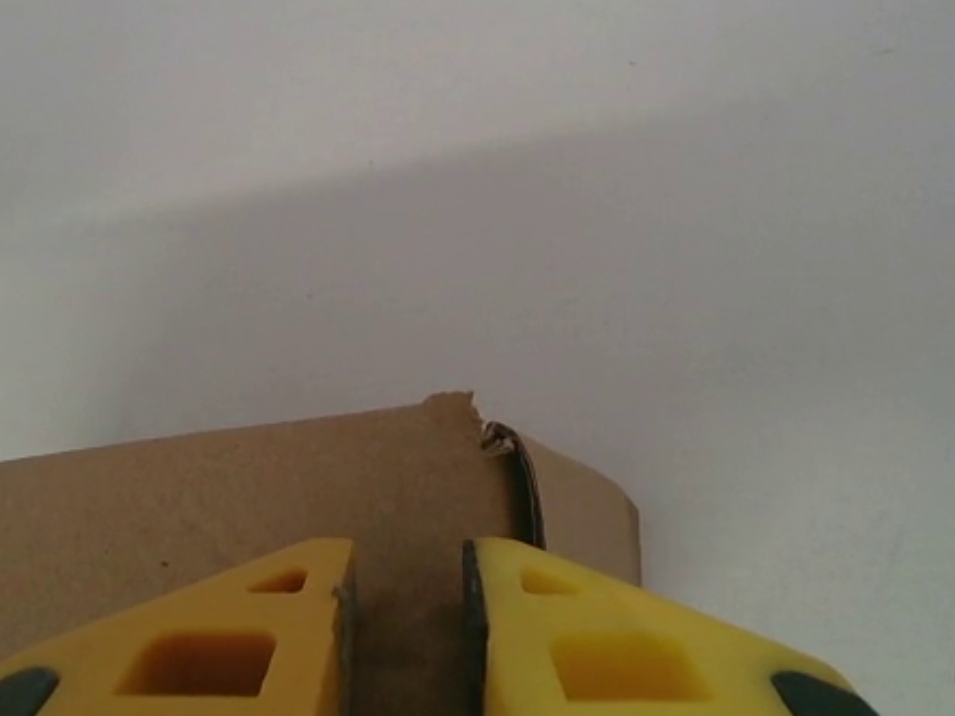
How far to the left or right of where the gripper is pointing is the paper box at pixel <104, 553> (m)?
0.042 m left or so.

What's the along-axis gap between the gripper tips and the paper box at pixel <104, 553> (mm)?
15 mm or so.

